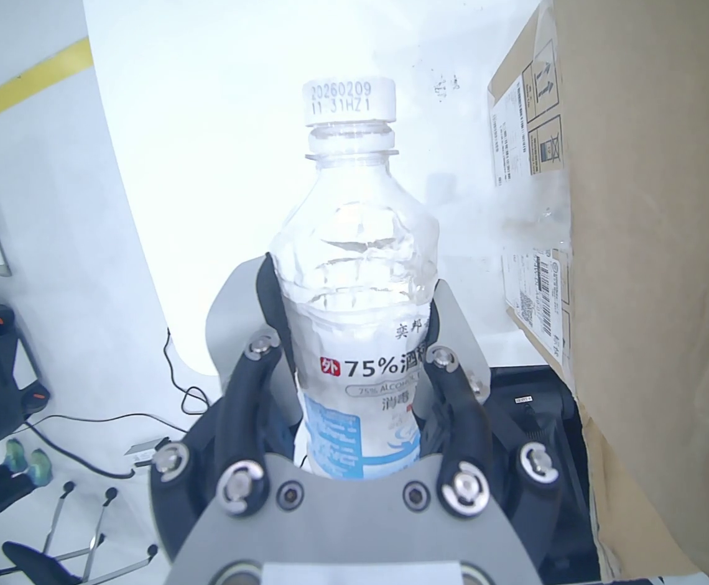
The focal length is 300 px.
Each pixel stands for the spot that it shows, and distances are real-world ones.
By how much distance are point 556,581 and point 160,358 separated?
1.466 m

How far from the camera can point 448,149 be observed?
0.301 meters

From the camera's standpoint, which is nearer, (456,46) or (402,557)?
(402,557)

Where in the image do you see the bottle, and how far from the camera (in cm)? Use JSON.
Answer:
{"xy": [355, 234], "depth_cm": 9.2}

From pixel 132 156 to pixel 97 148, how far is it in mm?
1019

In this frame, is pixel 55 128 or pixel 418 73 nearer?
pixel 418 73

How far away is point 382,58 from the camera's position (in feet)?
0.936

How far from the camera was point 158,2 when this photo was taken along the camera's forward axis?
0.980ft

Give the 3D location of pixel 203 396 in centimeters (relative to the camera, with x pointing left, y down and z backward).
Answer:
(63.7, 44.1, -124.1)

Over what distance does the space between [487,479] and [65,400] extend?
6.792 ft

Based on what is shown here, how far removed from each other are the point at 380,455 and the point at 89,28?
55.2 cm

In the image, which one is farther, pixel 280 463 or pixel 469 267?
pixel 469 267

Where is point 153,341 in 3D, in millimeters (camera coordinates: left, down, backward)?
(836, 205, -1214)

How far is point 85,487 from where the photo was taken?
5.225 ft

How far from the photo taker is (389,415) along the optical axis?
120mm

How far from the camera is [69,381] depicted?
1.367 metres

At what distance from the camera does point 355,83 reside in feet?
0.281

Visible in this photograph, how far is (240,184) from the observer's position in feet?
1.141
